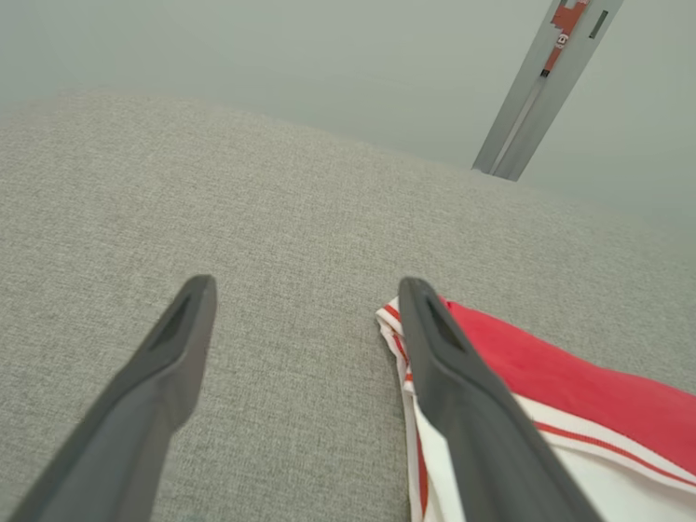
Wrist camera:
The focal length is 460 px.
What's the distance from my viewpoint to the spot at pixel [378, 261]?
0.285 m
Measure the spot at pixel [619, 147] to the spot at pixel [686, 448], straight line.
0.627 m
I want to know how far the spot at pixel [404, 199] is from the spot at pixel [369, 63].
0.410 m
What's the camera's distance to the spot at pixel [430, 37]?
0.657 m
hey which is further back, the spot at pixel [369, 63] or the spot at pixel [686, 448]
The spot at pixel [369, 63]
Is the spot at pixel [404, 199] more distant from the camera than 0.1 m? Reply YES or NO.
YES
Given the spot at pixel [619, 147] and the spot at pixel [165, 270], return the one farther from the camera.
The spot at pixel [619, 147]
